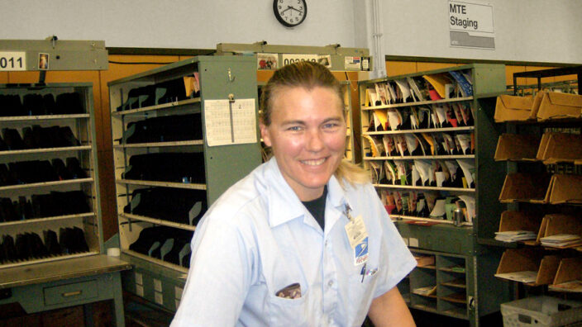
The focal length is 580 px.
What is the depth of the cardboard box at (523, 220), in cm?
475.4
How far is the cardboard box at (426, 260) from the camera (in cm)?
576.2
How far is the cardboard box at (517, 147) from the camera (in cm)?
461.3
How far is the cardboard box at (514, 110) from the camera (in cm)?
452.0
